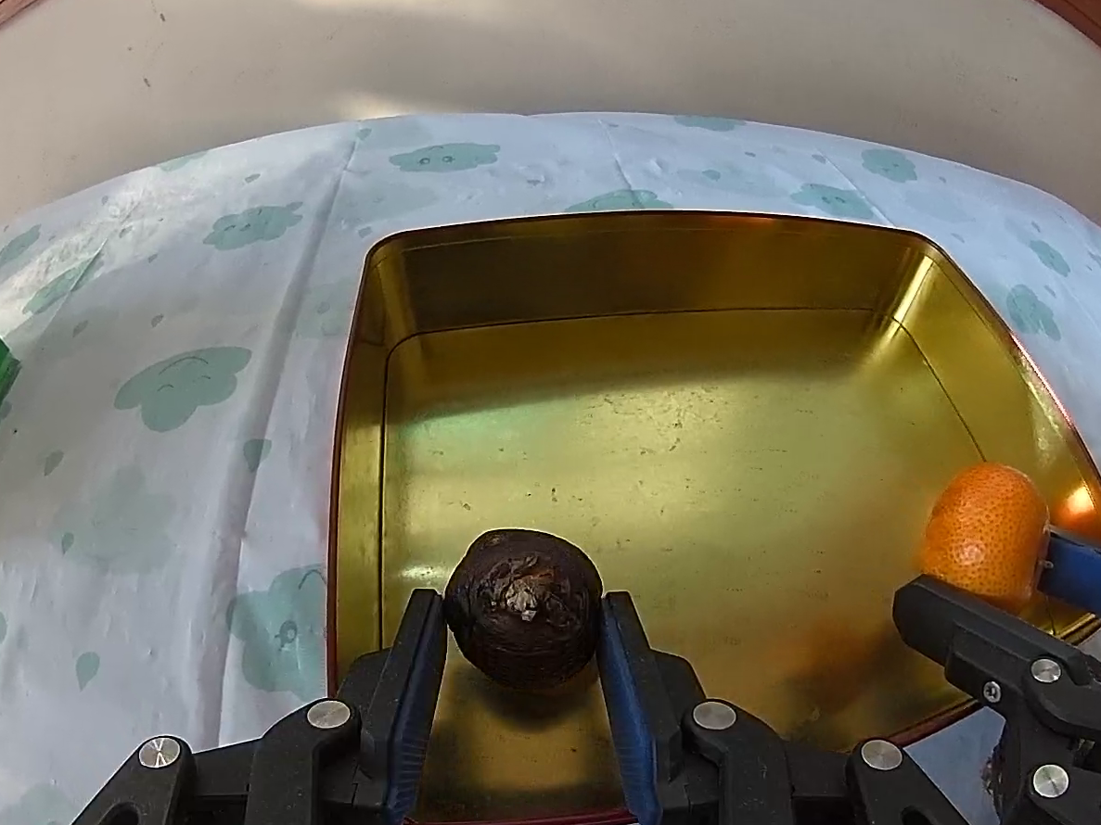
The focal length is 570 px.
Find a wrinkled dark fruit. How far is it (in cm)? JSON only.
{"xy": [522, 619], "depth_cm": 10.9}
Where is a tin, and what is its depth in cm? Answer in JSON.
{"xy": [701, 425], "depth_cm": 19.3}
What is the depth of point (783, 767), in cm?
6.5
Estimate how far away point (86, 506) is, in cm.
17.9
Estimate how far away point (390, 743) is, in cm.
7.5
